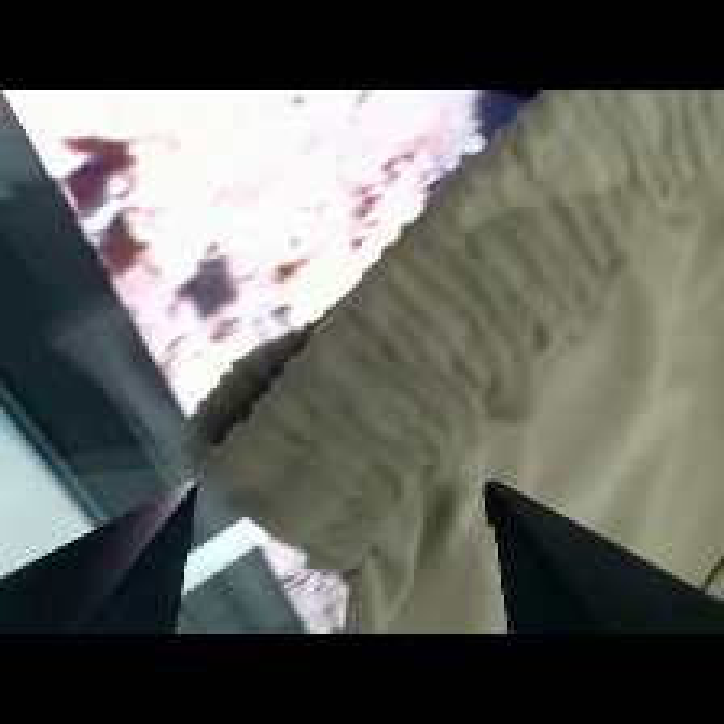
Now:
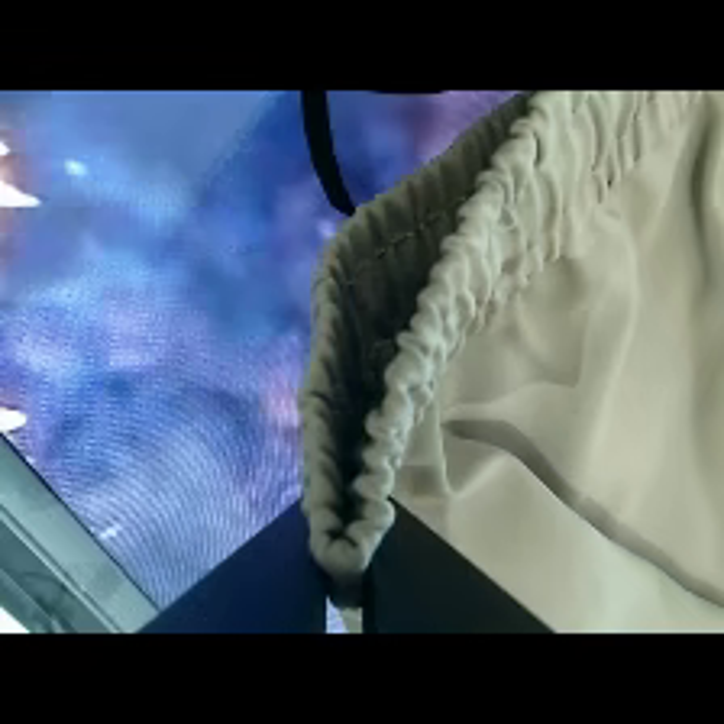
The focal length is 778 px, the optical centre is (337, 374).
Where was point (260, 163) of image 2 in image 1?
out of view
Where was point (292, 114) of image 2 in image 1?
out of view
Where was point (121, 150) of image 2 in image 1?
out of view
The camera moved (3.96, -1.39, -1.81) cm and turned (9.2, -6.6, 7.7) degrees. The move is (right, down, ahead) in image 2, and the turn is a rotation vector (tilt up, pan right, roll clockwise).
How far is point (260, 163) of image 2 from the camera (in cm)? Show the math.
Match in image 1: out of view, so can't triangulate
Estimated depth: about 18.0 cm
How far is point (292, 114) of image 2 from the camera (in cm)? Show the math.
Match in image 1: out of view, so can't triangulate
Estimated depth: about 18.1 cm
